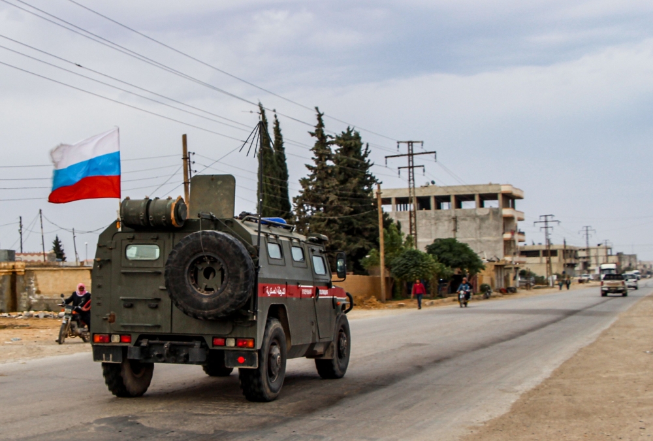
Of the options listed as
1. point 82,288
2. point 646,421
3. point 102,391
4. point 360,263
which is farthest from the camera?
point 360,263

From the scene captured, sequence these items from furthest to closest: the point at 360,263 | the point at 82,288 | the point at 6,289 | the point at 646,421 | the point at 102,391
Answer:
the point at 360,263, the point at 6,289, the point at 82,288, the point at 102,391, the point at 646,421

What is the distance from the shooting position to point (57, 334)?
883 inches

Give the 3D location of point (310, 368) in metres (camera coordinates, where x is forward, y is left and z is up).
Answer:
(14.05, 0.31, -2.87)

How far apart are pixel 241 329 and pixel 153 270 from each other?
4.84 feet

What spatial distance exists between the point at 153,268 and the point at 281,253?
72.7 inches

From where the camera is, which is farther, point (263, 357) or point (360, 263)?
point (360, 263)

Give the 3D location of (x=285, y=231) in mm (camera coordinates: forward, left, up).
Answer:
(11172, 632, -172)

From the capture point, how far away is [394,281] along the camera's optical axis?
54.5 meters

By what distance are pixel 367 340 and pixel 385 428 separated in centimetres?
1226

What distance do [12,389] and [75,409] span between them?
2776 mm

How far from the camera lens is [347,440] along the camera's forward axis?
738cm

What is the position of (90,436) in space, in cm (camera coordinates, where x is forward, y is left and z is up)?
(736, 241, -220)

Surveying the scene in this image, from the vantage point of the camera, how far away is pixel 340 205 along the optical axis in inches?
2292

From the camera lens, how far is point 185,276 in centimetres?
902

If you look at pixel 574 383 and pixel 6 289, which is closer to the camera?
pixel 574 383

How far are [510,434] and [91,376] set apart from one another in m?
7.73

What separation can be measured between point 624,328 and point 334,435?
19.6m

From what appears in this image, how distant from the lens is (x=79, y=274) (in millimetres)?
31953

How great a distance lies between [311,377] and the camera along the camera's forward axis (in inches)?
498

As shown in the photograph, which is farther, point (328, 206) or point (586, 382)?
point (328, 206)

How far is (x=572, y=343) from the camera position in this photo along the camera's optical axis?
19.2m

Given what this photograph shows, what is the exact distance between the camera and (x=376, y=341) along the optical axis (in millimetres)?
19766
